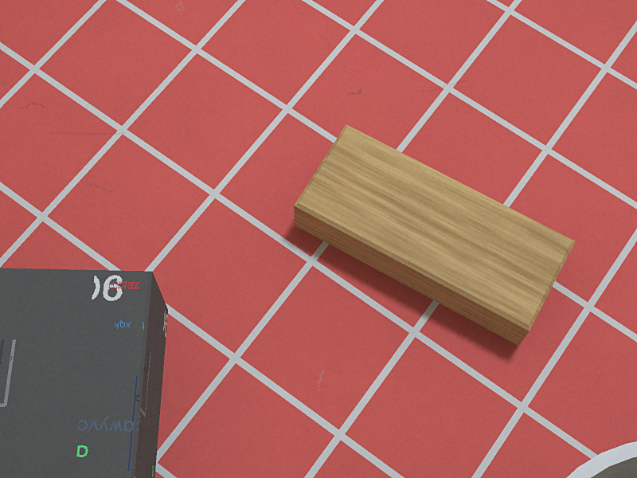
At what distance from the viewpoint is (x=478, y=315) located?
1.020ft

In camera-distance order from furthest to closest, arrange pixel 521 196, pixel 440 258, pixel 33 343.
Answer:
pixel 521 196 > pixel 440 258 > pixel 33 343

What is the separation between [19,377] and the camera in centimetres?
27.2

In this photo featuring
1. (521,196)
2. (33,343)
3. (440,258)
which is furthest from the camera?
(521,196)

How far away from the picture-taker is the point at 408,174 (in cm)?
31.8

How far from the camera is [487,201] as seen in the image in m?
0.315

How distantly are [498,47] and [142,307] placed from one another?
0.541 feet

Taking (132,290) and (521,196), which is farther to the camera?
(521,196)

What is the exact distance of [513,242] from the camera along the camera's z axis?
310mm

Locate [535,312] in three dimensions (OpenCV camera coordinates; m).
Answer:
(0.066, 0.022, 0.302)

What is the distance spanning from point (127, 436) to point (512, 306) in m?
0.121

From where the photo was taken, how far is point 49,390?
0.271 meters

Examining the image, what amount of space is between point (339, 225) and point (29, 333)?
0.099 meters

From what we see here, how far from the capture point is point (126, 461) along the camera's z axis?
0.264 m

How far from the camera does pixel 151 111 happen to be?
0.347 meters

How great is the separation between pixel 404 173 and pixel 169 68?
3.80 inches

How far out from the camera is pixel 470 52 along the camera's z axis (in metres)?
0.358

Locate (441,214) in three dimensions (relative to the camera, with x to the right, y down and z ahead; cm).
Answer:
(3.9, -0.8, 31.3)

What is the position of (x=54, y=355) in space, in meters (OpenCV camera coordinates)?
(-0.073, 0.032, 0.275)

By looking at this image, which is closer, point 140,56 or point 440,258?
point 440,258

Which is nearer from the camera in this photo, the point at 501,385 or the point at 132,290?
the point at 132,290

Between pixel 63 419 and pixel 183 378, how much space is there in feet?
0.167

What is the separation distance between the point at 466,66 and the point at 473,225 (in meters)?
0.072
